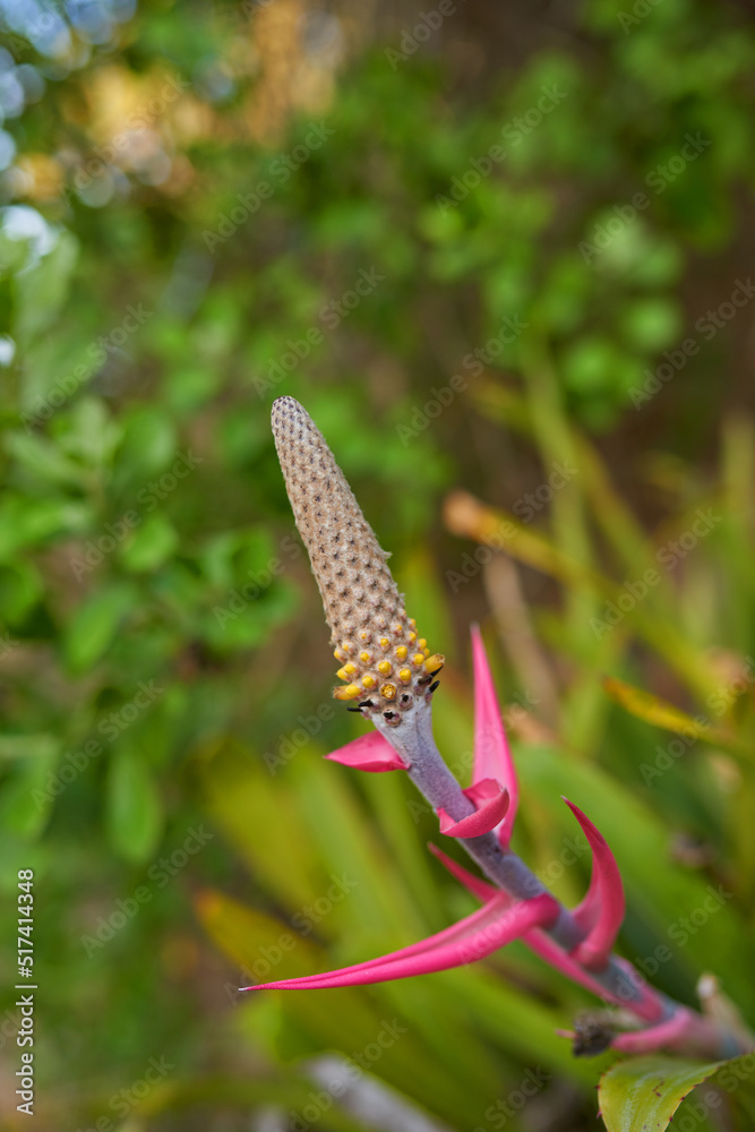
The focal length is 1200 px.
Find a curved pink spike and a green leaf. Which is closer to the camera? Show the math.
Curved pink spike: at (439, 951), depth ≈ 35.0 cm
Green leaf: at (133, 806), depth ≈ 59.5 cm
Depths: 35.0 < 59.5
Closer to the camera: curved pink spike
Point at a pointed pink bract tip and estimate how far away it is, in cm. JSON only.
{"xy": [491, 738], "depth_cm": 37.3}
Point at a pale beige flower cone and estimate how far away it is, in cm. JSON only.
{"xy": [349, 569], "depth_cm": 33.0}
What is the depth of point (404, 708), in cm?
34.1
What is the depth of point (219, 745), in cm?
69.0
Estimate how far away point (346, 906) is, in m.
0.724
